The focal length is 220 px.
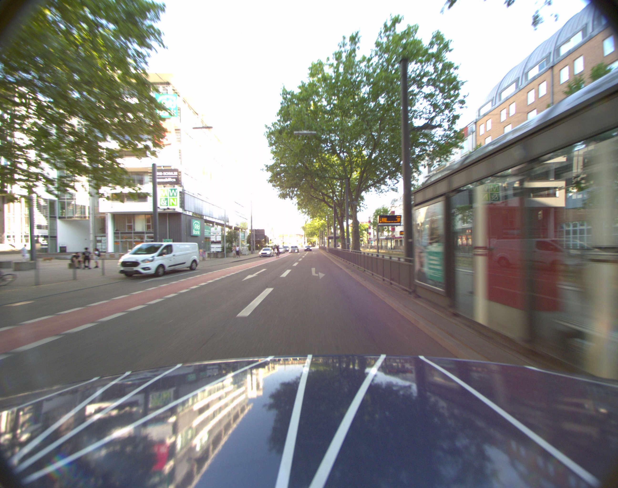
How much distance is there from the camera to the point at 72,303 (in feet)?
23.8

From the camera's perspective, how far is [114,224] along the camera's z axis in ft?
107

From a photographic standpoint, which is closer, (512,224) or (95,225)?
(512,224)

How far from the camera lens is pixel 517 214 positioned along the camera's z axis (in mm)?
2871

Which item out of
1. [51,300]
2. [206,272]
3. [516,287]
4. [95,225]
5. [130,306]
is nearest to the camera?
[516,287]

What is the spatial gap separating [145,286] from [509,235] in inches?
508

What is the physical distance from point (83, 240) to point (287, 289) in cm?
5318

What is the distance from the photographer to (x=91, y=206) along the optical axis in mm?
34126

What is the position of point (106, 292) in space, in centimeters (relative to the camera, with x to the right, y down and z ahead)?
(-848, 190, 905)

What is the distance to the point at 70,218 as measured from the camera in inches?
1457

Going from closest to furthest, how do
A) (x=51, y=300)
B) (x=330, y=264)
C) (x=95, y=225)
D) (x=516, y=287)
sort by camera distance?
(x=516, y=287) → (x=51, y=300) → (x=330, y=264) → (x=95, y=225)

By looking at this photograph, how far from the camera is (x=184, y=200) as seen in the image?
32537mm

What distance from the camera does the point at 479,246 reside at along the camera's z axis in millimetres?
3216

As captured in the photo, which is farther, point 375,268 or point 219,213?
point 219,213

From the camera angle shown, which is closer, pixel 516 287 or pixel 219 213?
pixel 516 287

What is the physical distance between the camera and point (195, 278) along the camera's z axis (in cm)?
1215

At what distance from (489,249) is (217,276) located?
1234 cm

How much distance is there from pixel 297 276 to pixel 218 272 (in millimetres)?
6503

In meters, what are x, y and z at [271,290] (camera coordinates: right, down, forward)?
(-1.48, 1.67, 8.30)

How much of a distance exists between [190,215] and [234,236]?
850 cm

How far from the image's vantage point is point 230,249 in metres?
31.7

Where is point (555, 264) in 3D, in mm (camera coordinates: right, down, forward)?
(3089, 232, 2729)

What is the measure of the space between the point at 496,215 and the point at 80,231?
193 ft
